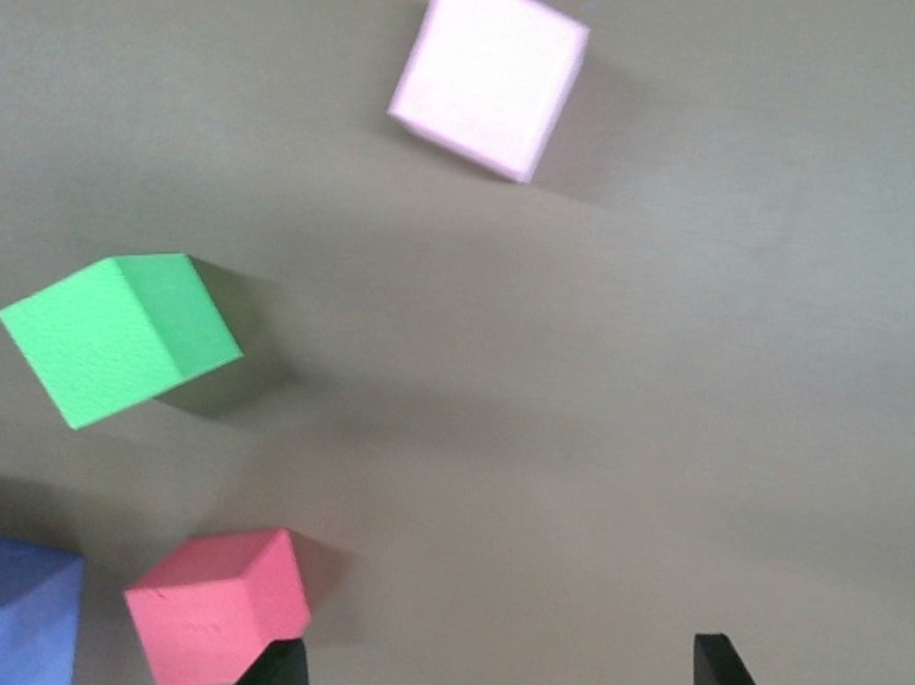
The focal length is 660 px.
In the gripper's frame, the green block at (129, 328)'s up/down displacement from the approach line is 8.0 cm up.
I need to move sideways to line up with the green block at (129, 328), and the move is 17.3 cm left.
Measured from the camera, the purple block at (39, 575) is 35.8 cm away.
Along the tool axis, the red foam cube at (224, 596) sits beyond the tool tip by 15.9 cm.
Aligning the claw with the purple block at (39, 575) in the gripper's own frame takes 26.6 cm left and 5.5 cm down.
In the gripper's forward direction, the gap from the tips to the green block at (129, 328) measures 13.7 cm.
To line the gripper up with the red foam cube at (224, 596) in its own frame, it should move 14.9 cm left and 5.3 cm down.
